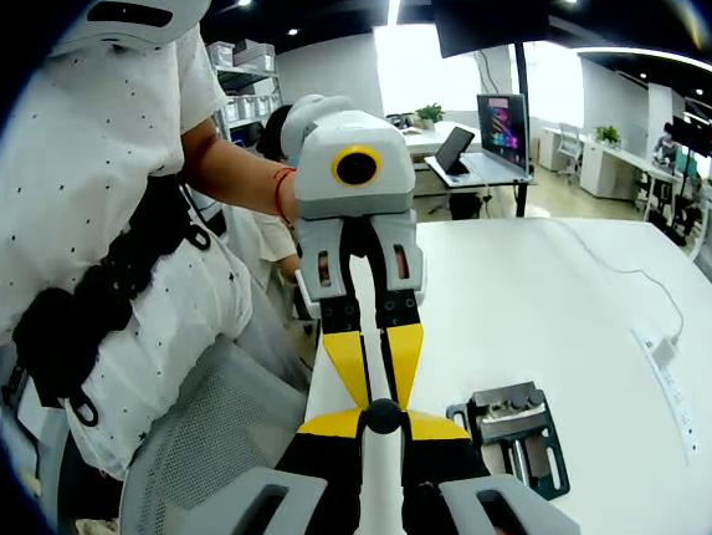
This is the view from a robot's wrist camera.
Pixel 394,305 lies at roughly 151 millimetres from the camera.
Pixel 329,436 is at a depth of 76 millimetres.
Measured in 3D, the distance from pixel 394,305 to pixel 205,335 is 193 millimetres.
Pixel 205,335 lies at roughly 225 millimetres from the camera.
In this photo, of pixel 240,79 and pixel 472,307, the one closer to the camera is pixel 472,307.
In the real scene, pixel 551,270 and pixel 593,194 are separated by 3394 millimetres, point to point.
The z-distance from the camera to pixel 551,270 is 439 millimetres.
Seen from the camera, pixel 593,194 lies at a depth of 2299 millimetres.
